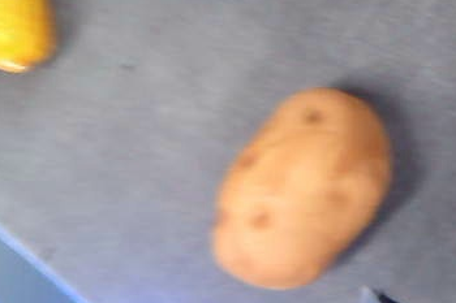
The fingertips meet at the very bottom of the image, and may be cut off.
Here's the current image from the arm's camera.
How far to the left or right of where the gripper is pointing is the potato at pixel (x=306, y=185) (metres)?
Right 0.055 m
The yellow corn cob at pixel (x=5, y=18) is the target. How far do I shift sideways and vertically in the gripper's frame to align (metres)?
Left 0.089 m, up 0.043 m
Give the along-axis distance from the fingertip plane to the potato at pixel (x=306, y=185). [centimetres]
10.4 cm
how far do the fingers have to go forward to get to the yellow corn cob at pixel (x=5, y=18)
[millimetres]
216 mm
